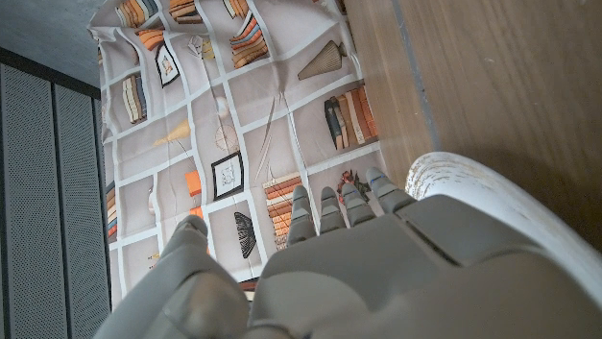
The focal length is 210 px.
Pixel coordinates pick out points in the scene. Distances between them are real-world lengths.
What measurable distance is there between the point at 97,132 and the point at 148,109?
3.366ft

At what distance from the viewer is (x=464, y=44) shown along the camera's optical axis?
0.559 ft

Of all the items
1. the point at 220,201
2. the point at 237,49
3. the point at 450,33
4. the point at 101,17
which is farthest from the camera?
the point at 101,17

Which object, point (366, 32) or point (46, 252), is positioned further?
point (46, 252)

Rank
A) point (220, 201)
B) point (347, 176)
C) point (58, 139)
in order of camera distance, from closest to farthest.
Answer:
point (347, 176) → point (220, 201) → point (58, 139)

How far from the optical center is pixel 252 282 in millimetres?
526

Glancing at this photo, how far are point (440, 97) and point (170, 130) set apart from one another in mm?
698

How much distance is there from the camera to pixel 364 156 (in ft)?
1.707

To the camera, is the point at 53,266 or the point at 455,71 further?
the point at 53,266

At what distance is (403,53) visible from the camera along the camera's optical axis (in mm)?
282

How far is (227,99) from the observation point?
60.7 cm

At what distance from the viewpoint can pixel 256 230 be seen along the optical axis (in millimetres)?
546

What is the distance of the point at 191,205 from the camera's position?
599 millimetres

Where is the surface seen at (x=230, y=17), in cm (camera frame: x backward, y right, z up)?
(-66.8, -21.8, 43.0)

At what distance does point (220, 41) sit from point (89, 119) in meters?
1.270

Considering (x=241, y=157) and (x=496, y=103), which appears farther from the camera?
(x=241, y=157)

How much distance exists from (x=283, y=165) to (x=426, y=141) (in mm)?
347

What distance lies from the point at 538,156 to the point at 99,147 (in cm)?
185.4

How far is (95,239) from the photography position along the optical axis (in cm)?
115.8

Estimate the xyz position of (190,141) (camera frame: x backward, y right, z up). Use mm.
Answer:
(-621, -325, 74)

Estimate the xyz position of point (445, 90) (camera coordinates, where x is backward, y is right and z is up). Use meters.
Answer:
(-0.209, 0.136, 0.068)

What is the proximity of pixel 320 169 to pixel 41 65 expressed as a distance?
64.97 inches

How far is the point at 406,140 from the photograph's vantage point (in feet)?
1.121
